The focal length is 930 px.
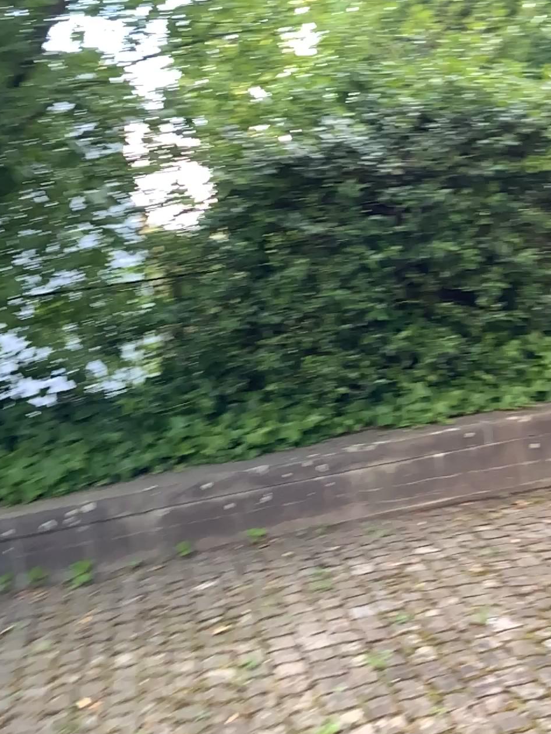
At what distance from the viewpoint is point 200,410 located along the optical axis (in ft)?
15.8

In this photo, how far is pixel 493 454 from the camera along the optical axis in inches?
184

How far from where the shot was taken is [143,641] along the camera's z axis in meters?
3.47

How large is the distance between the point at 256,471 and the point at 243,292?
0.90 metres

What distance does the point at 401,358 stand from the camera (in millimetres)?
4815

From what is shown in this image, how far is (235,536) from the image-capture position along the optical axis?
14.5 feet

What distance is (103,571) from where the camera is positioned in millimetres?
4241

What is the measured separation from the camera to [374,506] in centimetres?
449

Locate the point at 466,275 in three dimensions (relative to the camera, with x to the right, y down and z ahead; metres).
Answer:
(0.99, -0.48, 4.77)

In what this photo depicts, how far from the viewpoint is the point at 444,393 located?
16.1 ft

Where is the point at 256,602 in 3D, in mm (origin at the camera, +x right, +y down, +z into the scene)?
(-69, 906, 3662)

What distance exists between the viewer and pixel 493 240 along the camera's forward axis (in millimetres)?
4760

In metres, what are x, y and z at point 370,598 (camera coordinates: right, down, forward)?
(0.36, 0.86, 3.53)
